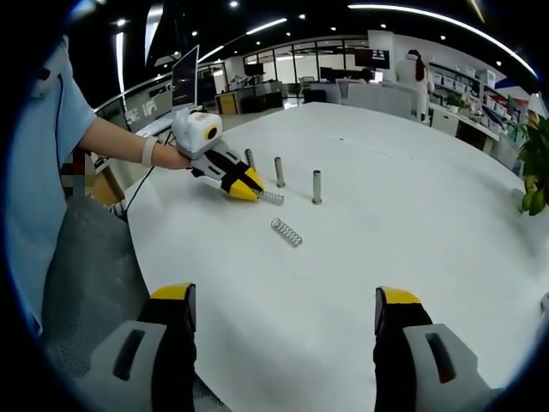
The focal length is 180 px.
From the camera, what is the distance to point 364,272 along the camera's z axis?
19.6cm

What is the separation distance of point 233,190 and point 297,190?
0.12m

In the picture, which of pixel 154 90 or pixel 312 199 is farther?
pixel 154 90

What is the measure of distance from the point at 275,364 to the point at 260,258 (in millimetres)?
135

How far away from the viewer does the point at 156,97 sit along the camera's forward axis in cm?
388.3

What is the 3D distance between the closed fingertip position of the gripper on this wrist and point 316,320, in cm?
7.3

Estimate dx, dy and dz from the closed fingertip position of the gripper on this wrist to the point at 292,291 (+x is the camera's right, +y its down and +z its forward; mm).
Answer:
(8, 31, 67)

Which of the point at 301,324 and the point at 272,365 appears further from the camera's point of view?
the point at 301,324

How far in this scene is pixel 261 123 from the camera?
28.87 inches

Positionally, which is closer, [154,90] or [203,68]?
[154,90]

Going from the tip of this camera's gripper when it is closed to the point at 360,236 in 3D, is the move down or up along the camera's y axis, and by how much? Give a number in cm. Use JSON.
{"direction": "up", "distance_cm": 2.4}

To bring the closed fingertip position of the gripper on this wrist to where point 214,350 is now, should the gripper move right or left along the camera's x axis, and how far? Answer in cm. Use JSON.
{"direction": "left", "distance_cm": 7.7}

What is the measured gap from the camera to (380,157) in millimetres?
405

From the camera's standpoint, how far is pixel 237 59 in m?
4.51

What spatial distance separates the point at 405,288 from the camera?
16.7 cm

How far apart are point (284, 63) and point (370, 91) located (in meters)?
5.35

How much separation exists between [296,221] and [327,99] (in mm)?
4679

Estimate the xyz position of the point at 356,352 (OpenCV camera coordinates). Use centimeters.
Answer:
(7.4, 14.1, 12.8)

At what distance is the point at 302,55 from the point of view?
419.4 centimetres

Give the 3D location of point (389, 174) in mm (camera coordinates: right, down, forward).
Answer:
(237, -77, 344)

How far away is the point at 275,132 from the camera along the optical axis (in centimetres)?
60.8

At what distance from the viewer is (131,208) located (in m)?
0.37

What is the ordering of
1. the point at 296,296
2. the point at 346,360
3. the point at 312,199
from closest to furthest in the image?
the point at 346,360, the point at 296,296, the point at 312,199

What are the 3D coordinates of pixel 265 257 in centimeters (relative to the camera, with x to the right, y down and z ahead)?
(-2.1, 6.2, 23.2)

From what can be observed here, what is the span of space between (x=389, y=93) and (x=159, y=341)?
138.7 centimetres

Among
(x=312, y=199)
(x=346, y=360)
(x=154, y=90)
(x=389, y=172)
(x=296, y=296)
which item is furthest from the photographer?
(x=154, y=90)

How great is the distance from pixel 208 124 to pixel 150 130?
448mm
